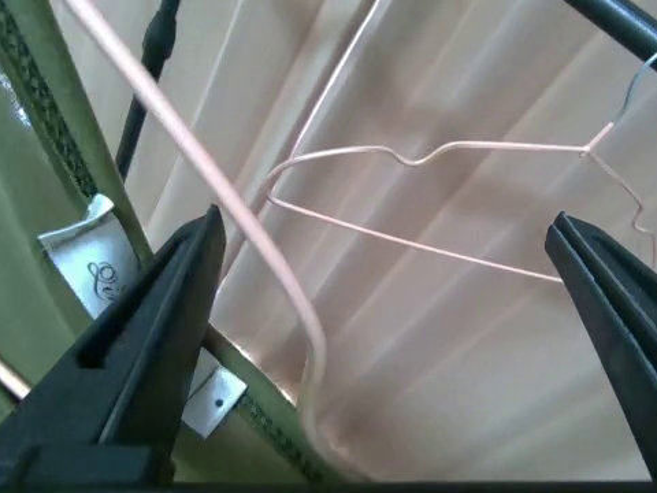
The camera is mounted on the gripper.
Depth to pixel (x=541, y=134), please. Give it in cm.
57.4
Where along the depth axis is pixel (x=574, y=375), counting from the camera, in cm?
65.3
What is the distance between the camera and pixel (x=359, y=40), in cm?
67.9
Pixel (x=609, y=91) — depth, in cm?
51.1
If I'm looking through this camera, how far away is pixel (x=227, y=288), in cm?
108.8
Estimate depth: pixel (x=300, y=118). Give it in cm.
78.7
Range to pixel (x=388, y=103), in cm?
69.1
